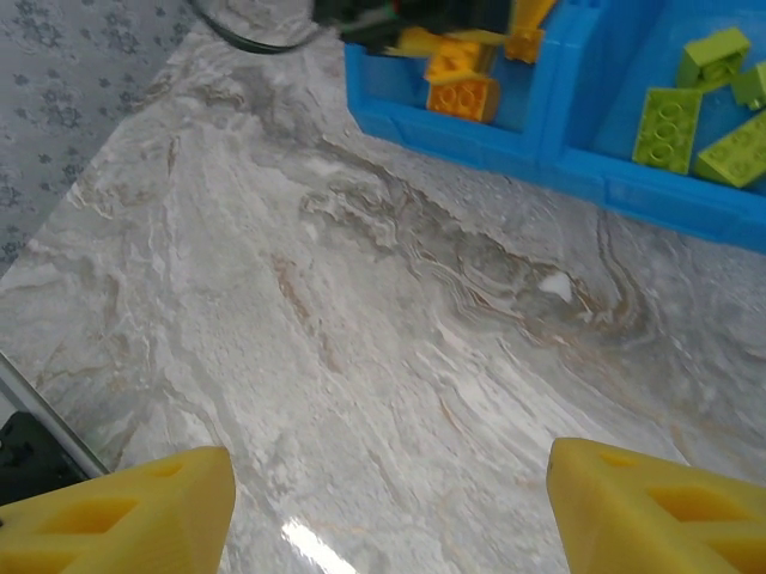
In which direction and by how much should the end effector translate sideways to align with the lime green rectangular brick located at (735, 160)? I need it in mm. Tell me briefly.

211 millimeters to the right, roughly.

How far the fingers are from the lime green lego located at (672, 110)? I need it in mm. Tell me briefly.

About 319 millimeters straight-line.

From the fingertips, how far forward (along the gripper axis) is the lime green rectangular brick located at (735, 160)? I need it in mm. Tell me briefly.

215 millimeters along the approach axis.

Please tell me how far I should go up or down in the end effector's frame to center on the lime green rectangular brick located at (735, 160). I need it in mm. Tell me briefly.

Approximately 22 millimeters up.

